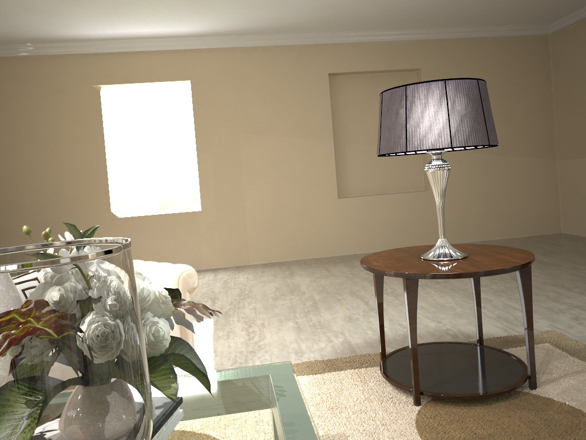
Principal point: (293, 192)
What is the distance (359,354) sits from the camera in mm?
2389

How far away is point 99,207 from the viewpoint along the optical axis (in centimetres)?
508

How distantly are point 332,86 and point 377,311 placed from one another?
3.71 m

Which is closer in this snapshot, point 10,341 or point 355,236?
point 10,341

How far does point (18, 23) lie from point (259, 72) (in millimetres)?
2223

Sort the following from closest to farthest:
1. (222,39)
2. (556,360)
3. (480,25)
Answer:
(556,360), (222,39), (480,25)

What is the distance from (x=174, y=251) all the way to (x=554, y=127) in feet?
14.5

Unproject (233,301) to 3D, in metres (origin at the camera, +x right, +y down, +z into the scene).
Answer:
(-0.44, 0.80, 3.75)

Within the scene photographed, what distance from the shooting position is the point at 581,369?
2.05m

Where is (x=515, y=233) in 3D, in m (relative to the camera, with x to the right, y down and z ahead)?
(2.50, 0.46, 5.70)

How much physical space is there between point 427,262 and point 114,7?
345cm

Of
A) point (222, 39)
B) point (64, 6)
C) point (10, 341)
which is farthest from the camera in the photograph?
point (222, 39)

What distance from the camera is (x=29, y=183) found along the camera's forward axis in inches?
196

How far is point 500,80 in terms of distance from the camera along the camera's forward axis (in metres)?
5.64

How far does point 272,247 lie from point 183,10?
2.46 meters

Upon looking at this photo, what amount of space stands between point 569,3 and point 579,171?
5.62ft

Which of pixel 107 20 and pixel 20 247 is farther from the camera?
pixel 107 20

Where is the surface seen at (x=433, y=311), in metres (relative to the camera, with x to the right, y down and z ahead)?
(0.85, 0.72, 3.07)

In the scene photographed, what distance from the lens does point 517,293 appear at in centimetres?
334

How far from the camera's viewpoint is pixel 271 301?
3.65m

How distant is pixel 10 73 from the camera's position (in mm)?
4943

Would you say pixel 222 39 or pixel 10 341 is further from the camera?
pixel 222 39

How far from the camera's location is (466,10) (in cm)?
495
